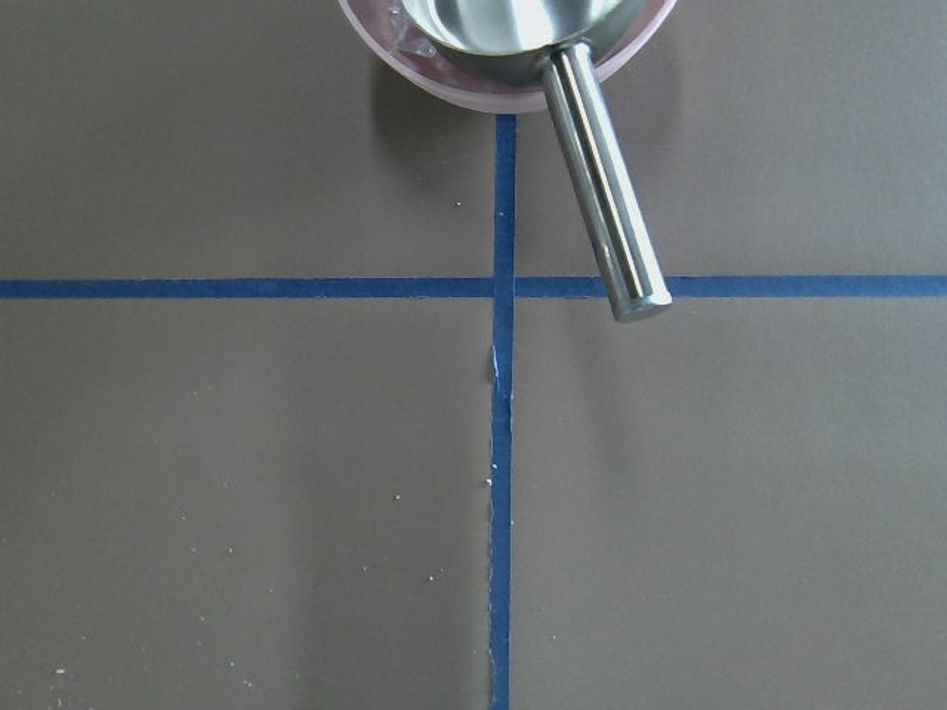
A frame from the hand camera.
<question>What size is the handle along its longest edge?</question>
<answer>around 9.8 cm</answer>
<question>How wide should I open the fingers to get around the handle?</question>
<answer>1.8 cm or so.</answer>
